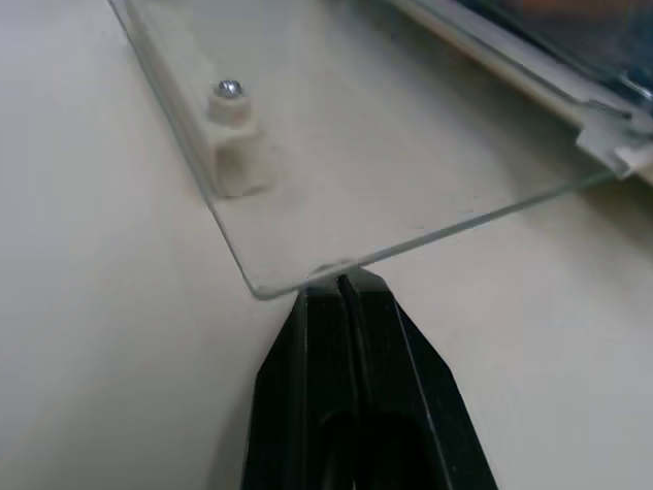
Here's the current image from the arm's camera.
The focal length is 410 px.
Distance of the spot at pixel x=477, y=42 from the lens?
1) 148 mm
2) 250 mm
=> 1) 148 mm
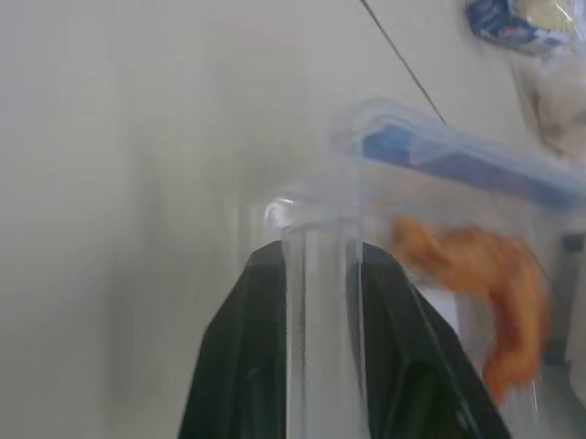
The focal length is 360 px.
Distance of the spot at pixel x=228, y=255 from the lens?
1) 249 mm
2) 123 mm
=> 2) 123 mm
